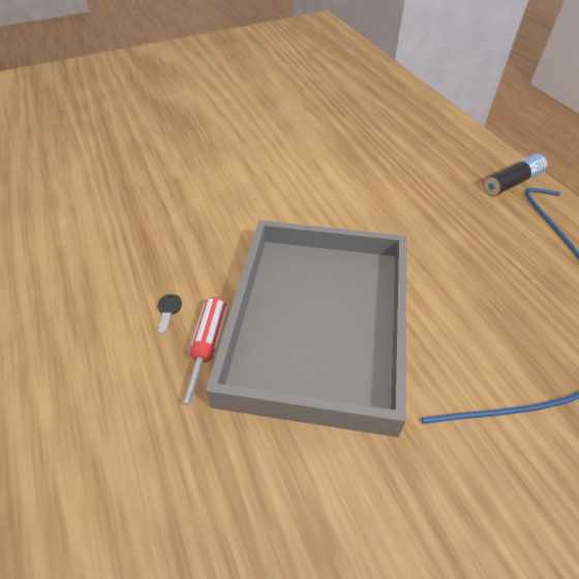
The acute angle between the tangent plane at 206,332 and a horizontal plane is 8 degrees.
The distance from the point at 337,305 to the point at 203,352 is 4 inches.
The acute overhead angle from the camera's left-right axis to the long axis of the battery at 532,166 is 32 degrees.
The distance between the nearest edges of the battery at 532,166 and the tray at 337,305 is 5 inches.
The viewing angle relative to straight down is 39 degrees.
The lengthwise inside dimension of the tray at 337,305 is 6 inches.
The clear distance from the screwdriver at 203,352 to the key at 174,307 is 1 inch.
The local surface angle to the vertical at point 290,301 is 90 degrees.
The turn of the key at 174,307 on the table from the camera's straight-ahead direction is 5 degrees.
